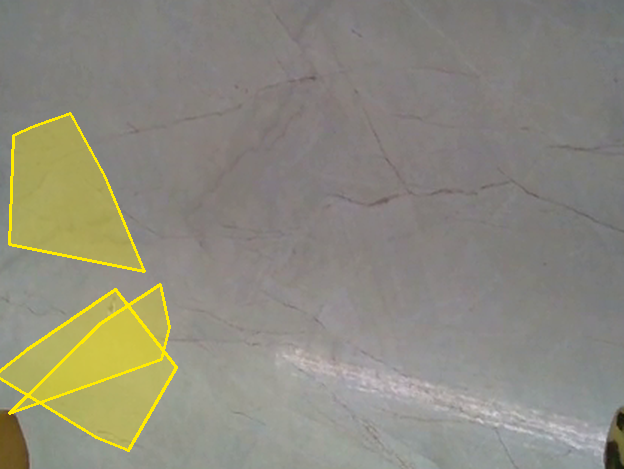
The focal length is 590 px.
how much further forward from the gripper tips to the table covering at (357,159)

138 mm ahead.

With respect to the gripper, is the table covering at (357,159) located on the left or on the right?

Pretty sure it's right.

